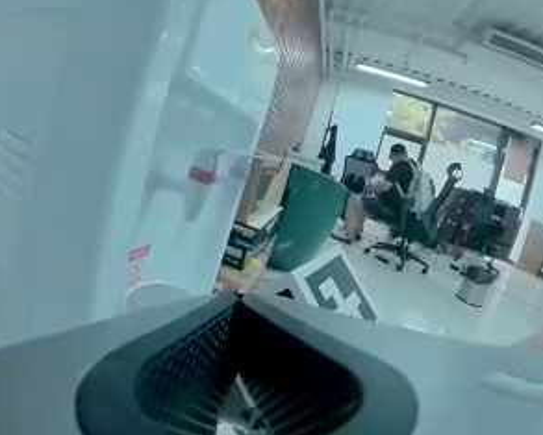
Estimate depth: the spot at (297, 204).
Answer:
~1.50 meters
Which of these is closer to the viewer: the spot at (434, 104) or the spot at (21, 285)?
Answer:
The spot at (21, 285)
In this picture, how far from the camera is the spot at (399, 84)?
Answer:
~4.18 meters
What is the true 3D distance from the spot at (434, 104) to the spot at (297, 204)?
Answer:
~4.20 meters
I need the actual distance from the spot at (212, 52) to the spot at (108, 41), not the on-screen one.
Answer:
~0.08 meters
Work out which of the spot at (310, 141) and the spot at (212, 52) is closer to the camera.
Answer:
The spot at (212, 52)
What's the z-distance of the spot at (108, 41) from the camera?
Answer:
~0.12 meters
